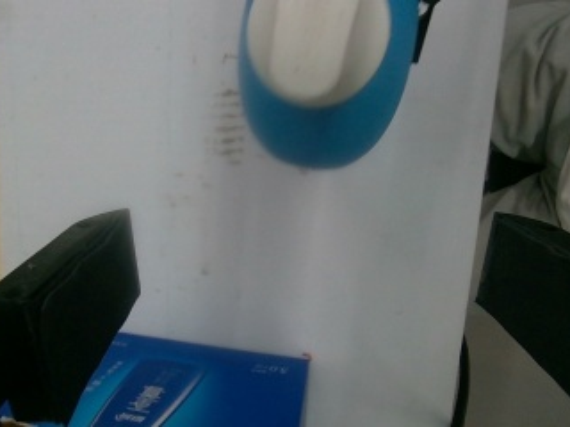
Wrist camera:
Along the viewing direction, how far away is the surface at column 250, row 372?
0.358 meters.
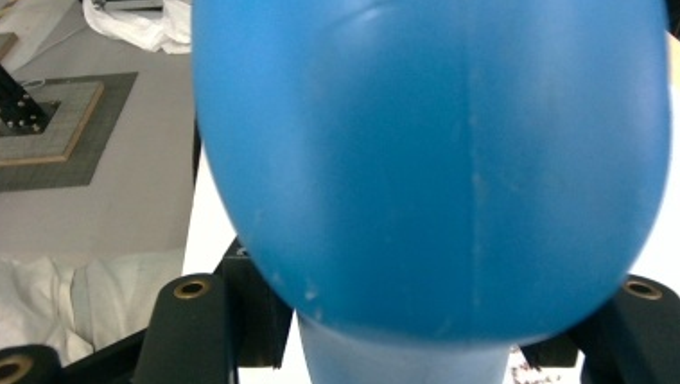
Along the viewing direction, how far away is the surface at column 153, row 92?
1.511 meters.
